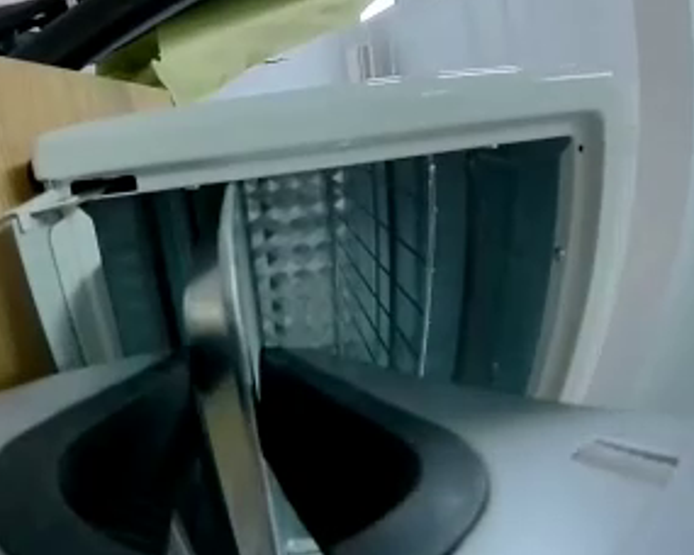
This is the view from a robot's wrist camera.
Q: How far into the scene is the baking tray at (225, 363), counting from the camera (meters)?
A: That's 0.099 m.
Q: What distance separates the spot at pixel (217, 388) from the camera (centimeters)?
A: About 10.0 cm.
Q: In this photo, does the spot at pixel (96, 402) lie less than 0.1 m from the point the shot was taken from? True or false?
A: true
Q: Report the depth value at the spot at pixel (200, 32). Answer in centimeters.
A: Around 28.2 cm.
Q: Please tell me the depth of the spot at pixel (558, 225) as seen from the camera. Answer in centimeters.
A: It's 18.3 cm away.
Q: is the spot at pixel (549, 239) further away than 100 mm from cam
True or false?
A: true
